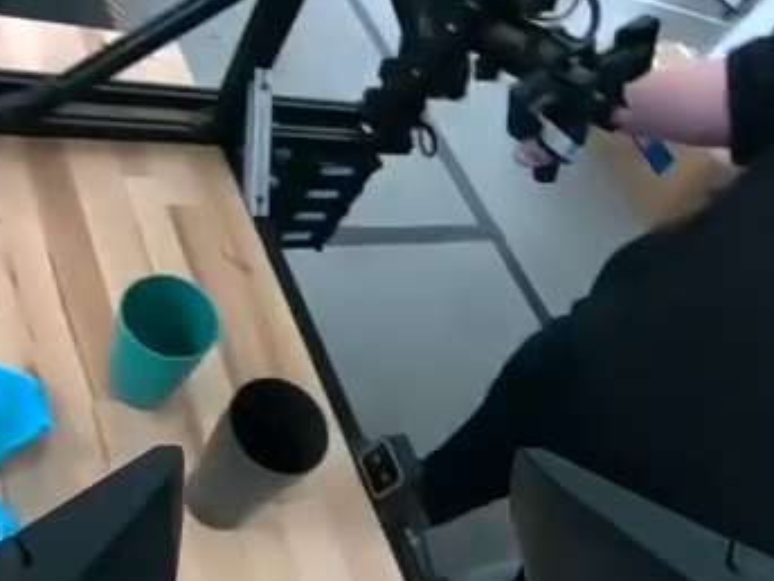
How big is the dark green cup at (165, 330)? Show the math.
Physical span ≈ 11.2 cm
Endpoints: (153, 408), (175, 277)
Apparent span = √((175 − 153)² + (408 − 277)²) = 133 px
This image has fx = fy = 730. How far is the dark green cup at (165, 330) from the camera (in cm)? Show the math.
Distance from the camera = focal length × physical span ÷ apparent span = 730 × 11.2 ÷ 133 = 61.5 cm
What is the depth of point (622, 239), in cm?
279.7
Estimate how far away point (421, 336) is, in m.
2.058
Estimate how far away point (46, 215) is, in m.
0.694
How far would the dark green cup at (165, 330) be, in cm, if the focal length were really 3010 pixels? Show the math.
Distance from the camera = focal length × physical span ÷ apparent span = 3010 × 11.2 ÷ 133 = 253.5 cm
